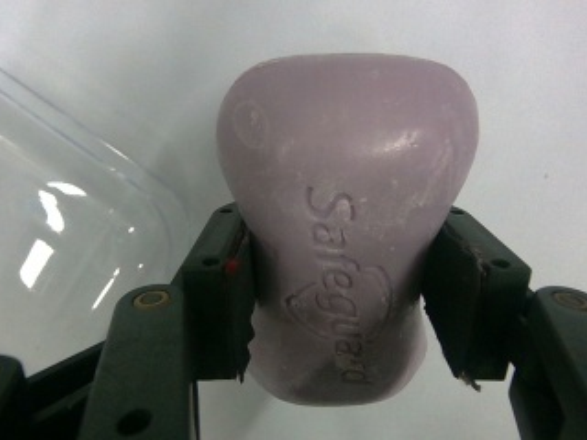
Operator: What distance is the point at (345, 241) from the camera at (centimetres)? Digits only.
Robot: 7.1
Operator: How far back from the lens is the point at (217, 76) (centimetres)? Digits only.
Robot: 12.5
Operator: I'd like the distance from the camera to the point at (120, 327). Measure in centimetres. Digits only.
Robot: 6.2
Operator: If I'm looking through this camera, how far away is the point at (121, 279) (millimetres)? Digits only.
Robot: 136
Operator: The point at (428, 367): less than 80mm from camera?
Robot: No.
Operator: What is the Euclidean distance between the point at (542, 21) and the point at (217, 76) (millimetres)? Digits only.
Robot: 103
